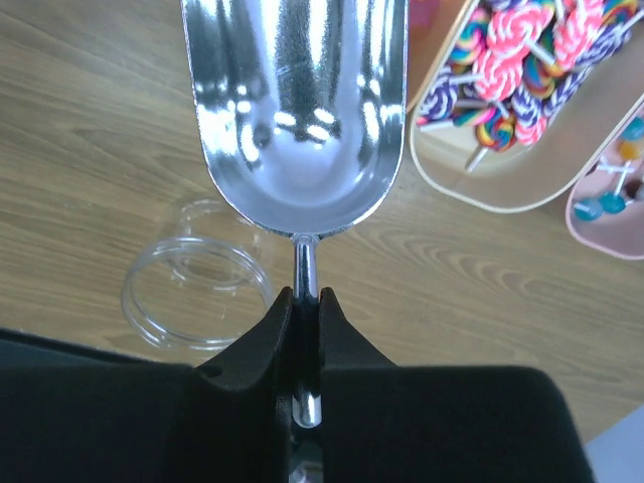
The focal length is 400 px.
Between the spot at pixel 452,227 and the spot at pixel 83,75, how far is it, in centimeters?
24
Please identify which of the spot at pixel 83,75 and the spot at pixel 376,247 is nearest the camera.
spot at pixel 83,75
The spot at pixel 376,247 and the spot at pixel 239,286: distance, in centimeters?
11
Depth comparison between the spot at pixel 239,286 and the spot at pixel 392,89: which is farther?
spot at pixel 239,286
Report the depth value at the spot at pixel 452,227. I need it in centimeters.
28
